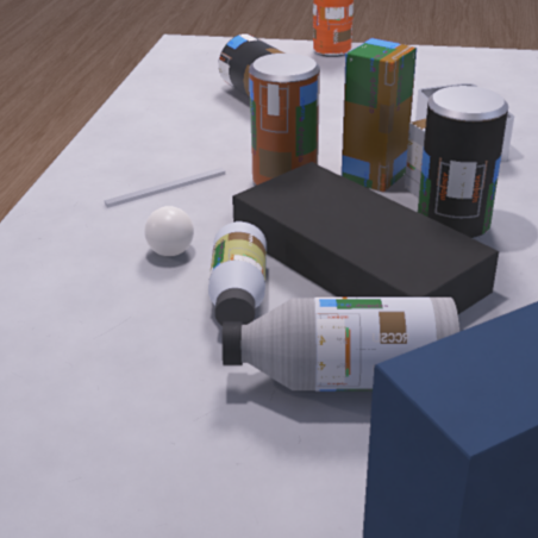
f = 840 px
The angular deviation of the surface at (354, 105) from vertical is 0°.
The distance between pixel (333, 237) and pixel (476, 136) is 143 mm.
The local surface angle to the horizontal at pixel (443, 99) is 1°.
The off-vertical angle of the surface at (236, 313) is 0°.
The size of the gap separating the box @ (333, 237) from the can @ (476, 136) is 29 mm.
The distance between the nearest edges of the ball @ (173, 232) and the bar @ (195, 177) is 83 mm.
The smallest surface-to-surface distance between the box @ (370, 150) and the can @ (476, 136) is 50 mm.
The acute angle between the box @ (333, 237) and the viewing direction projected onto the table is 41°.
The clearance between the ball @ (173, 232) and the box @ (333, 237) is 39 mm.
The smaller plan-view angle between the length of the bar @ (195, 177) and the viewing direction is 60°.
